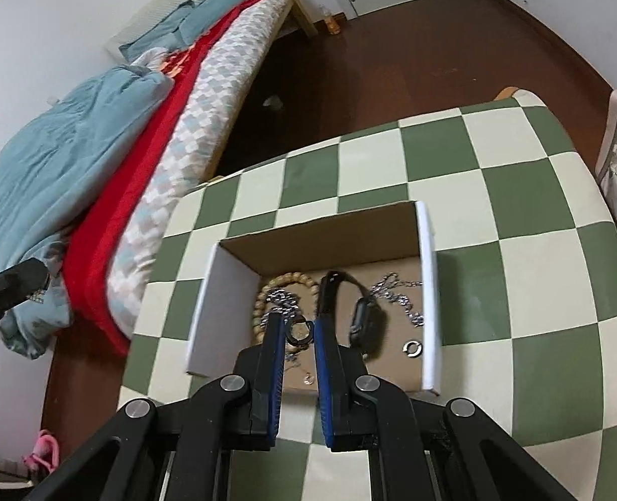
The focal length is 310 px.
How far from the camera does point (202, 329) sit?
23.7 centimetres

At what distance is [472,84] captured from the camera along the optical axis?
2.975ft

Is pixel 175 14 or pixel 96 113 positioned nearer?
pixel 96 113

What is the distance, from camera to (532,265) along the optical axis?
0.20 meters

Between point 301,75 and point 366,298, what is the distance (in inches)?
63.90

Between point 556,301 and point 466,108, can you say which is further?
point 466,108

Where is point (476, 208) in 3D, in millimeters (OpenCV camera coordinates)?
(147, -36, 241)

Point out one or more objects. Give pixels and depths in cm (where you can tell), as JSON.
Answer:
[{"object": "black watch", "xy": [364, 314], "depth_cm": 21.3}, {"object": "open cardboard box", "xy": [311, 229], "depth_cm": 23.5}, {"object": "small silver ring", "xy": [300, 330]}, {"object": "wooden bead bracelet", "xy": [286, 280]}, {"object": "green-and-white checked table", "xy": [527, 204], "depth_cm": 21.7}]

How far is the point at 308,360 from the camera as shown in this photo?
25.0cm

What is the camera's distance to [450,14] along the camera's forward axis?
3.995 feet

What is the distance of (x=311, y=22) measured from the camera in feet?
5.60

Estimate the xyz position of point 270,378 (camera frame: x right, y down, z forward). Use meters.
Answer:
(-0.011, 0.036, 0.082)

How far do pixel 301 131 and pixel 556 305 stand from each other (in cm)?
118.6

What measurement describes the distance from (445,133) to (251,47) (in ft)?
2.96

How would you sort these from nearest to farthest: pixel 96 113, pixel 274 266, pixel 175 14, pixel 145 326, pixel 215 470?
1. pixel 215 470
2. pixel 274 266
3. pixel 145 326
4. pixel 96 113
5. pixel 175 14

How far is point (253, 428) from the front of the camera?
0.07 meters

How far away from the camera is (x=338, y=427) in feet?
0.22
